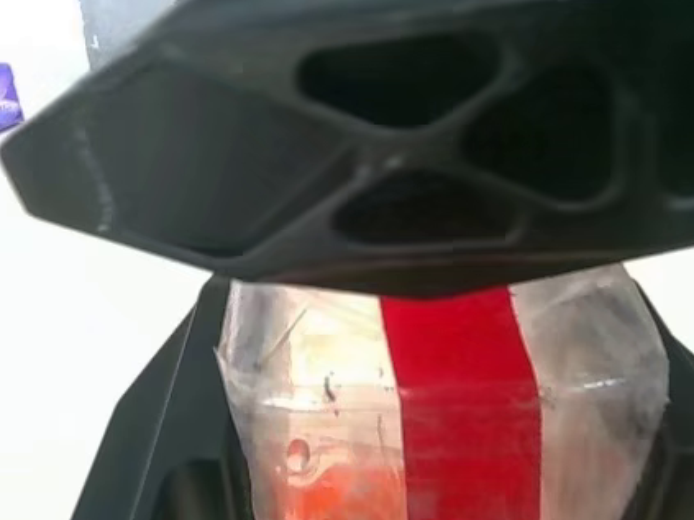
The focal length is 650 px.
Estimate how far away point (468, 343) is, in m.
0.06
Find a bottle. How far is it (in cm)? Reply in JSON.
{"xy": [445, 450], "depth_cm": 6.1}
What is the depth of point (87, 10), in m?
0.76
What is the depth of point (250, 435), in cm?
6.2
